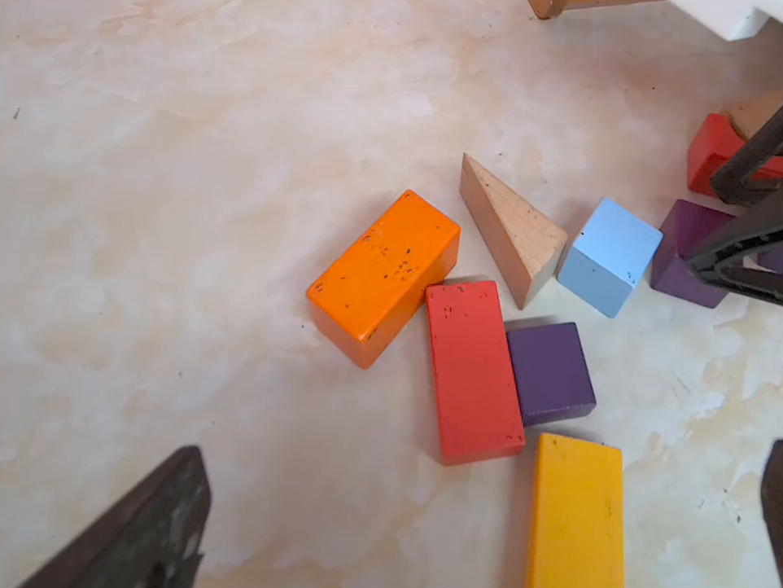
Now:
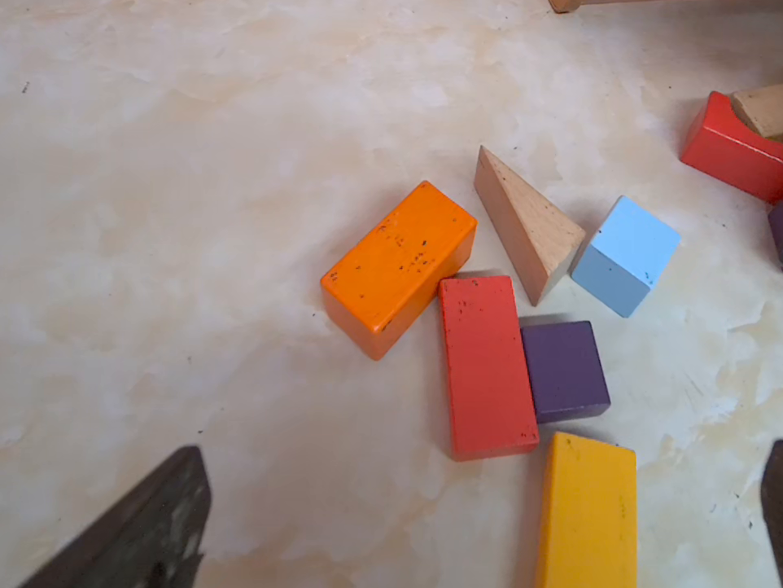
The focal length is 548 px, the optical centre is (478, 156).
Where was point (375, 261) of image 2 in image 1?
[360, 271]
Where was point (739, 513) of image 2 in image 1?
[727, 507]
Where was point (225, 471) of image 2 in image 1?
[221, 477]
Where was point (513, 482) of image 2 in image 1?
[501, 484]
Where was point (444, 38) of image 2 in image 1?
[429, 48]
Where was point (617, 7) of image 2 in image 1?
[599, 11]
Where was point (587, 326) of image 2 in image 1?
[572, 327]
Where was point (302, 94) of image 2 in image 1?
[289, 109]
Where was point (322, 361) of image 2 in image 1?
[311, 371]
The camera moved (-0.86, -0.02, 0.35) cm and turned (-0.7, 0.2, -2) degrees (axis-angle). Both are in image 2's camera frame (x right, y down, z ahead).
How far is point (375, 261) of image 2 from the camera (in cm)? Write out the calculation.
In image 1: (360, 271)
Lens distortion: small
Without the rotation = (360, 271) rotated by (0.7, -0.2, 2) degrees = (354, 260)
Shift in x = 354 - 375 = -21 px
Pixels from centre = 354 - 478 = -124 px
Depth = (focal length * move right - pixels from centre * move ahead) / shift = (548 * (-0.86) - (-124) * 0.35) / (-21) = (-471.28 - (-43.4)) / (-21) = -427.88 / (-21) = 20.4 cm
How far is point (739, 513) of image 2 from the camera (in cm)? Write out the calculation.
In image 1: (727, 507)
Lens distortion: small, but non-square pixels can throw off triangulation
Depth by eye ~ 19.7 cm
